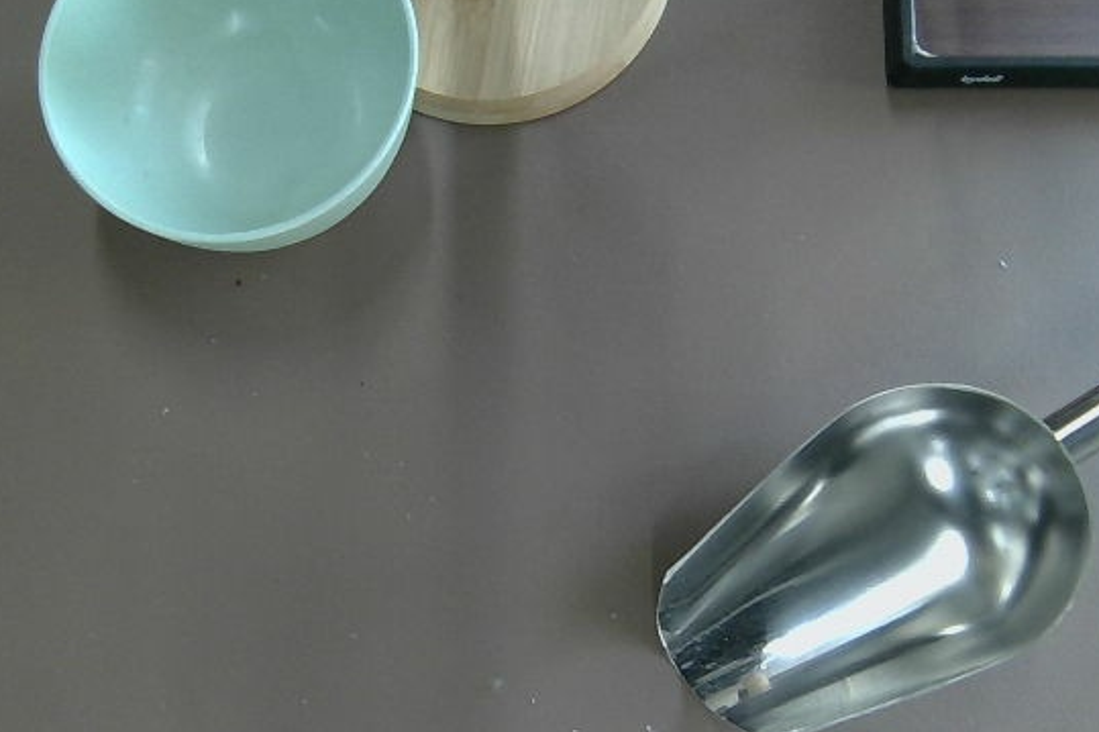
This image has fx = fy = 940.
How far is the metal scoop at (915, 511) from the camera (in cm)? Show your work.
Real span: about 10.4 cm
Edge pixels: (874, 397), (974, 673)
Apparent span = sqrt((974 - 874)^2 + (673 - 397)^2) = 294 px
Distance = focal length * real span / apparent span = 940 * 10.4 / 294 = 33.3 cm
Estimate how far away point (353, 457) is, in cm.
36.8
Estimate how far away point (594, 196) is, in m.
0.38
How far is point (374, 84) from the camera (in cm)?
35.6
